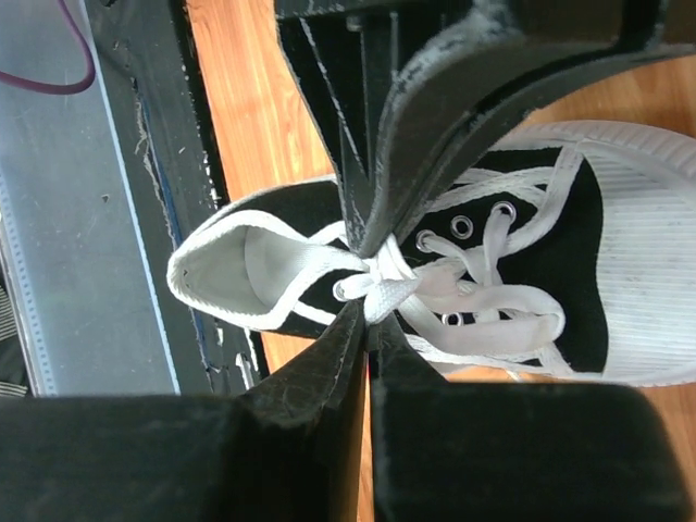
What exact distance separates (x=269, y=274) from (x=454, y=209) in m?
0.125

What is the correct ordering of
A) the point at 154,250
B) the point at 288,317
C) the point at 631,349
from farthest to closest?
the point at 154,250 → the point at 288,317 → the point at 631,349

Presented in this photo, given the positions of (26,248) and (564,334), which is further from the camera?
(26,248)

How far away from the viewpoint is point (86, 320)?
1.803 feet

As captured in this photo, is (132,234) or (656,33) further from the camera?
(132,234)

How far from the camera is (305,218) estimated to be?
0.629 ft

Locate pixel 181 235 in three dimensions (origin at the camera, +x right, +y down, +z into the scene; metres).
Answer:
(-0.133, -0.021, 0.388)

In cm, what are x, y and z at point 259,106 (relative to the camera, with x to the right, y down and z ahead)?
(-5.6, -9.9, 30.2)

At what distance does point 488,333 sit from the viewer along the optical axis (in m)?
0.142

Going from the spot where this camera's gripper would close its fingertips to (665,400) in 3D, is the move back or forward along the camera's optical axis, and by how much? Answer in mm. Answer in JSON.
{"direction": "forward", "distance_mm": 21}

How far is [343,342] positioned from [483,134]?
0.192 ft

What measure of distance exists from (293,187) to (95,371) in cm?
46.2

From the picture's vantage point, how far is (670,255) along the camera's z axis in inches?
5.05

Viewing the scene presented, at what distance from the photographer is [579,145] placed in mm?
146

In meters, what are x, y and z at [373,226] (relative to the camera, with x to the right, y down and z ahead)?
(0.008, -0.010, 0.141)

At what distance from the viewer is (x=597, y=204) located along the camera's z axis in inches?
5.53

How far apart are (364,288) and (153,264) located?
11.87 inches

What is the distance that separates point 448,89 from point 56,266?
626 millimetres

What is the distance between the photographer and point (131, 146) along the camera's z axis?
1.369ft

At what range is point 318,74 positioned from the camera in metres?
0.137

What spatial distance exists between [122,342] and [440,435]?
52.2 cm

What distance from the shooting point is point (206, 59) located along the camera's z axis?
33.2 centimetres

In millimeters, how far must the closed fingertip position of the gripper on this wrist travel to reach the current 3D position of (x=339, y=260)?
38

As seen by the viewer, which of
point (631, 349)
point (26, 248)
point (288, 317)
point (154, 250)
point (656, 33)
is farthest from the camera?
point (26, 248)

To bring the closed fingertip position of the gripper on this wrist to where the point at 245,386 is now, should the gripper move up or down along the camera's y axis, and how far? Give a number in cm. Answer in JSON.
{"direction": "down", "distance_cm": 7.8}

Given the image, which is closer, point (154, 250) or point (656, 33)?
point (656, 33)

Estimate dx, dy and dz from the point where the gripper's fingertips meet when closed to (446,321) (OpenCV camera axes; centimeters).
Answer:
(2.6, 0.3, 0.3)
